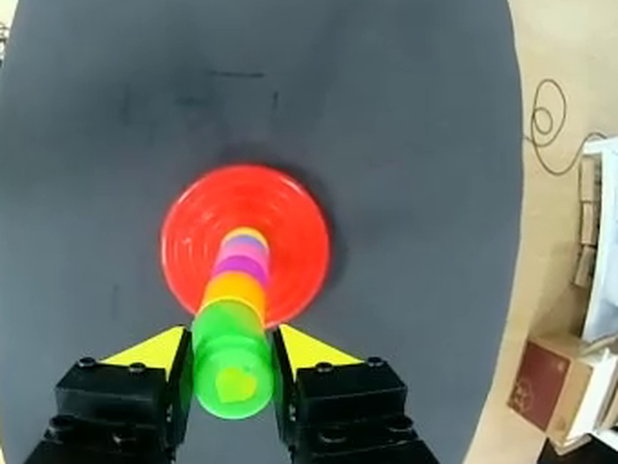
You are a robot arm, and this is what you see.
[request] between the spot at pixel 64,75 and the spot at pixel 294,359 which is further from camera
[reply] the spot at pixel 64,75
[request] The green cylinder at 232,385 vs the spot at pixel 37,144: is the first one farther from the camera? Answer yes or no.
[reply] no
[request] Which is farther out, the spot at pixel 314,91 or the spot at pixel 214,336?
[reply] the spot at pixel 314,91
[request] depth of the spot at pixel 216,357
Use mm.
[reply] 106 millimetres
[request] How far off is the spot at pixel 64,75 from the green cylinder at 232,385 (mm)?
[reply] 412 millimetres
